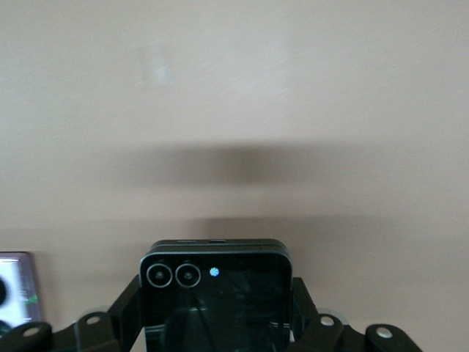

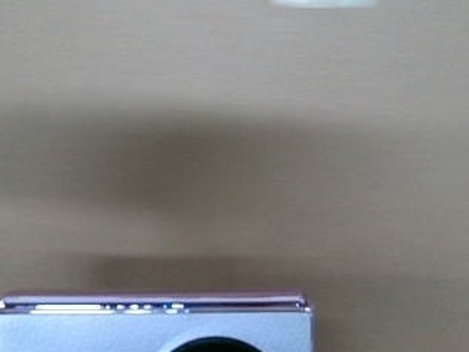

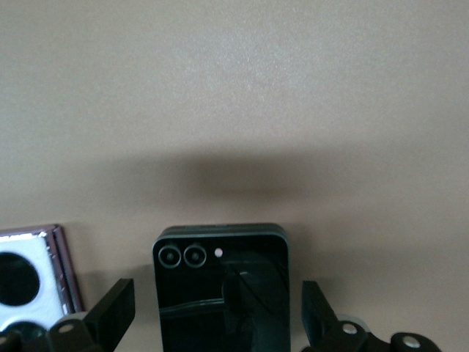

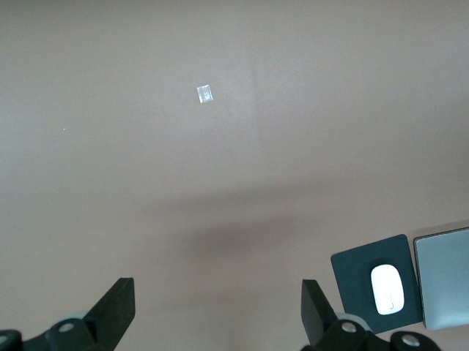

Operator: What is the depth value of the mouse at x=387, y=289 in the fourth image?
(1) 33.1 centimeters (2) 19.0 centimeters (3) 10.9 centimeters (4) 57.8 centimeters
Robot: (4) 57.8 centimeters
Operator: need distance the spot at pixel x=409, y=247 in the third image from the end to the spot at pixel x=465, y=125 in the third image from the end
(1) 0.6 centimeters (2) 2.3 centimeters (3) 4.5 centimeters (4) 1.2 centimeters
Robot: (3) 4.5 centimeters
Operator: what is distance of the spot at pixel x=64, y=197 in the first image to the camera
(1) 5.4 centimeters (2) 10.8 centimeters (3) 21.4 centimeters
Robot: (3) 21.4 centimeters
